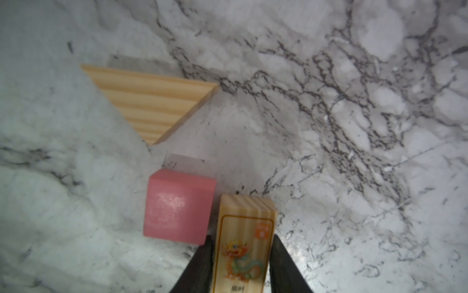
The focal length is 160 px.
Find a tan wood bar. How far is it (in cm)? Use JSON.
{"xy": [247, 220], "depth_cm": 8.0}
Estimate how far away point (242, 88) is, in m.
0.08
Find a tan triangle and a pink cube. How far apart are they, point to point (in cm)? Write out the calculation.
Tan triangle: pixel (151, 101), depth: about 6.9 cm
Pink cube: pixel (178, 207), depth: about 7.8 cm
Offset across the image: about 4.6 cm
Depth offset = 7.8 - 6.9 = 0.9 cm
Total distance = sqrt(offset across the image^2 + depth offset^2) = sqrt(4.6^2 + 0.9^2) = 4.7 cm
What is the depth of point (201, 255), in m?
0.07
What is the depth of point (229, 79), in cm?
8.2
